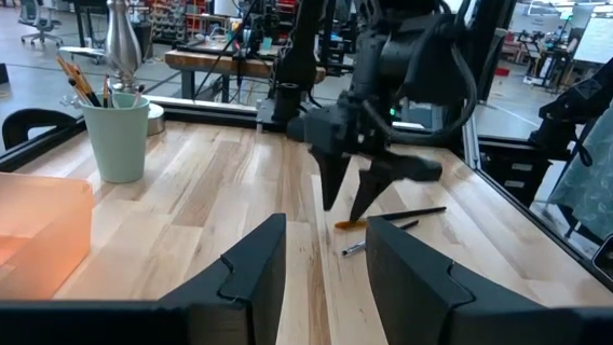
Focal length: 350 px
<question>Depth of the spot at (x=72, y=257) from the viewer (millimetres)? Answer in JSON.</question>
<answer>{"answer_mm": 309}</answer>
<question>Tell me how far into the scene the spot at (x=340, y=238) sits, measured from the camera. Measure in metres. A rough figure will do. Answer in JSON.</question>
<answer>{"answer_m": 0.42}</answer>
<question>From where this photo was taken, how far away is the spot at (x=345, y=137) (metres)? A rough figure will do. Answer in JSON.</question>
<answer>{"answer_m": 0.34}</answer>
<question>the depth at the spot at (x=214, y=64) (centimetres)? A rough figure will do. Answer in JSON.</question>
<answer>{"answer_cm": 186}</answer>
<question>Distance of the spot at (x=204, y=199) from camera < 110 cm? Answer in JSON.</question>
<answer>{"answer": true}</answer>
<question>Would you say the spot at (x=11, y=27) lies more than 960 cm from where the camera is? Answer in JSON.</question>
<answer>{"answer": false}</answer>
